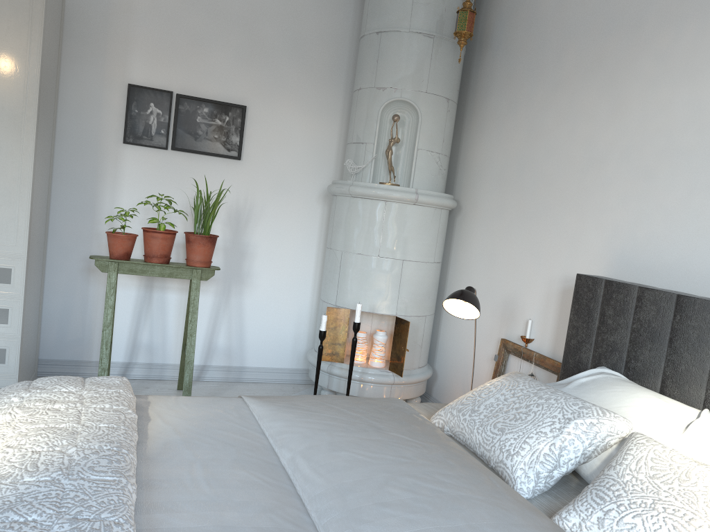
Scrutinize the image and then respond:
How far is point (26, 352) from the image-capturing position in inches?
122

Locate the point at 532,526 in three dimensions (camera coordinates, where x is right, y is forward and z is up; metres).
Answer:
(0.35, 1.23, -0.50)

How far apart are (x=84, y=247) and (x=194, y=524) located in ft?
9.35

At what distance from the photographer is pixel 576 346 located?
2433 millimetres

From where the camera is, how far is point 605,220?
101 inches

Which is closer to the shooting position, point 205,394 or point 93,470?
point 93,470

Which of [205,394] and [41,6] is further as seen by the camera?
[205,394]

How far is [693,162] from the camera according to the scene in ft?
7.18

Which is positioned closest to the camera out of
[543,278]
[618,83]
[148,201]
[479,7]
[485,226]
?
[618,83]

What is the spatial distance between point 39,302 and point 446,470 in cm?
278

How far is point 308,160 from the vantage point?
3.96m

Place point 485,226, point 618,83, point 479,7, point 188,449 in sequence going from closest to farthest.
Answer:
point 188,449
point 618,83
point 485,226
point 479,7

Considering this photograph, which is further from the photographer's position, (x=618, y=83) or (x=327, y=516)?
(x=618, y=83)

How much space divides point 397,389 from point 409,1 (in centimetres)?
214

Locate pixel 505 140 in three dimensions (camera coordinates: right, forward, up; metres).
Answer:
(0.82, 3.35, 0.74)

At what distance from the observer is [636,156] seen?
2442 millimetres

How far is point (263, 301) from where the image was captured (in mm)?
3996

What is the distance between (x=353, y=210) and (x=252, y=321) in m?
1.08

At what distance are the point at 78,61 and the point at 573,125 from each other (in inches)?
106

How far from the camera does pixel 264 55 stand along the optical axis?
12.4ft

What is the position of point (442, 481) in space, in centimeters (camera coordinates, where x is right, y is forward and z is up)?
(19, 135, -45)

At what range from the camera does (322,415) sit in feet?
5.68

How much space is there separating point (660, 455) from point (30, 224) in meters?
2.75
